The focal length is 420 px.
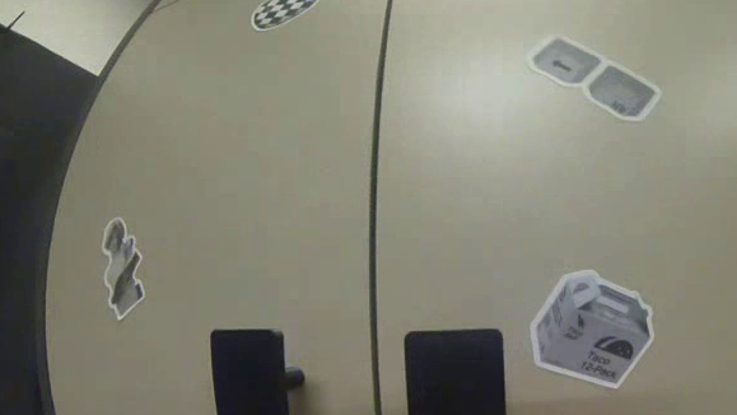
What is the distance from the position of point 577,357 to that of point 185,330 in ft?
0.584

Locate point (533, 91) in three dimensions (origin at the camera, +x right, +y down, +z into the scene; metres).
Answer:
(0.071, -0.064, 0.172)

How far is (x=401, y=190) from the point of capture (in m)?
0.171

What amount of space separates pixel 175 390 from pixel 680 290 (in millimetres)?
237

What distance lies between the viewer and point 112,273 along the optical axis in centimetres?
21.1

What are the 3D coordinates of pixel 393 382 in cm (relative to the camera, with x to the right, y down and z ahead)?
(0.8, 7.6, 14.5)

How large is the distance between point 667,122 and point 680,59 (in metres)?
0.055

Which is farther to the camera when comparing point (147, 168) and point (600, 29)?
point (147, 168)

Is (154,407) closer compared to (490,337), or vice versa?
(490,337)

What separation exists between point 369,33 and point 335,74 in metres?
0.036

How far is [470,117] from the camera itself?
17.5 cm

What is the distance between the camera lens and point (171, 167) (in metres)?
0.221

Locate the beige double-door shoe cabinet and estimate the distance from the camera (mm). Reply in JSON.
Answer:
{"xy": [666, 214], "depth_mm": 135}

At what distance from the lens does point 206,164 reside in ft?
0.694

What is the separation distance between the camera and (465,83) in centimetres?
18.3

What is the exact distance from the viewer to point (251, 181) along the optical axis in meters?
0.197

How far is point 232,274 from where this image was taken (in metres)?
0.183
